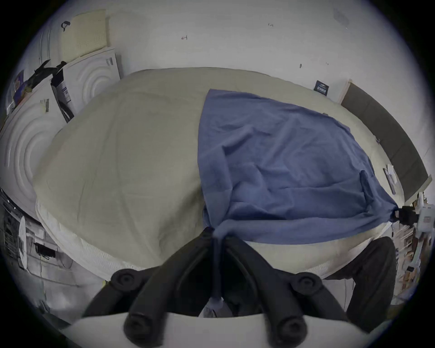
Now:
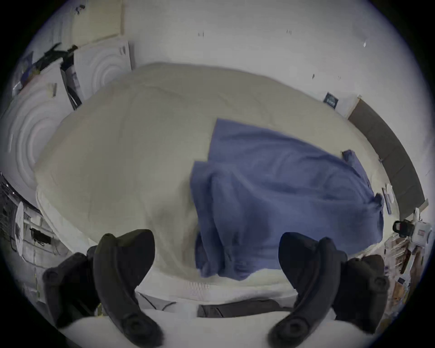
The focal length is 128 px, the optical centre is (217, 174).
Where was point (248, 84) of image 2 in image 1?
[233, 78]
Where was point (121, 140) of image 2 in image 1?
[108, 142]
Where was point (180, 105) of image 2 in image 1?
[163, 104]
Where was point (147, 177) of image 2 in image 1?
[129, 172]
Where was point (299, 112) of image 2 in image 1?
[286, 100]
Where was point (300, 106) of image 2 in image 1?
[288, 95]
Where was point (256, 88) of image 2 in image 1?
[242, 81]
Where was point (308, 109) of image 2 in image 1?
[297, 97]
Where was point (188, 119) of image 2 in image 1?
[170, 115]
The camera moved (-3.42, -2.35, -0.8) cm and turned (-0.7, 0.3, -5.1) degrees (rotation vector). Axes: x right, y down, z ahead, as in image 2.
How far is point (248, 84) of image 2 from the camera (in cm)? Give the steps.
Same point in image 1: (233, 78)
Lens distortion: too large to triangulate
Depth by eye ≈ 52.8 cm
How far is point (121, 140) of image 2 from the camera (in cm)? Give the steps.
Same point in image 1: (108, 142)
Lens distortion: too large to triangulate
Depth by eye ≈ 23.1 cm
